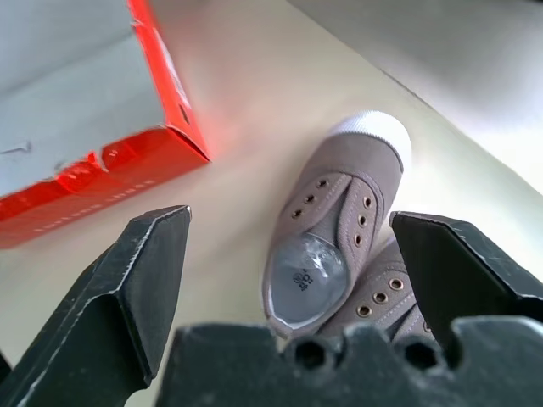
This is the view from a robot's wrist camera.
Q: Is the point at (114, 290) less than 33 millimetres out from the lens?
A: no
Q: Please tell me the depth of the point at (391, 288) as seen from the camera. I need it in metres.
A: The camera is 0.198 metres from the point at (391, 288).
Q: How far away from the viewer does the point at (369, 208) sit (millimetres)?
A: I'd say 207 millimetres.
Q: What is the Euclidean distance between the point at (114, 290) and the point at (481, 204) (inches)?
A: roughly 10.2 inches
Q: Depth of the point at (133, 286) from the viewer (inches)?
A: I'd say 2.5 inches.
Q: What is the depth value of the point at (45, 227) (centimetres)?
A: Around 26.4 centimetres.
